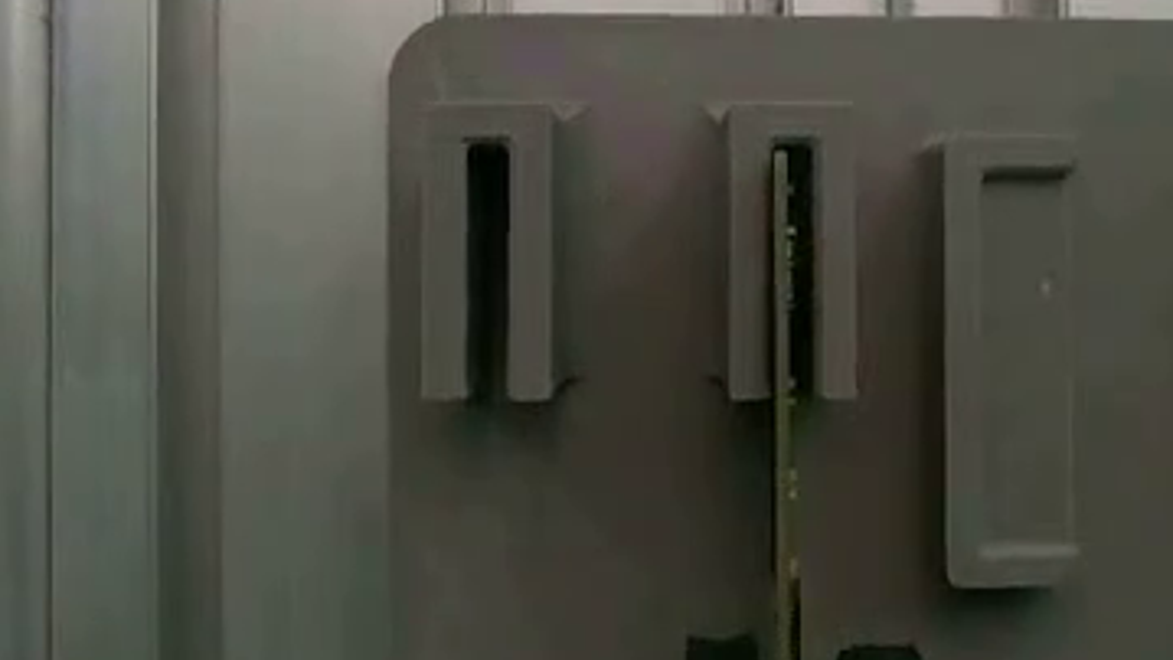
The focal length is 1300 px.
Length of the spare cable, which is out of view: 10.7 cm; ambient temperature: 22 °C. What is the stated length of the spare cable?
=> The stated length of the spare cable is 10.7 cm.
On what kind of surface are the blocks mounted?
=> They are on a flat grey panel with a rounded corner.
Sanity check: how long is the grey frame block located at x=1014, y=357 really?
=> around 2.3 inches
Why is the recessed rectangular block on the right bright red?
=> It is grey, not red.
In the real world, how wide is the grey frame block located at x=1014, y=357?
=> I'd say 0.7 inches.
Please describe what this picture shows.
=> The picture shows a grey panel with two slotted blocks and a recessed rectangular block, with a thin, upright, greenish-yellow strip standing in one of the slots.
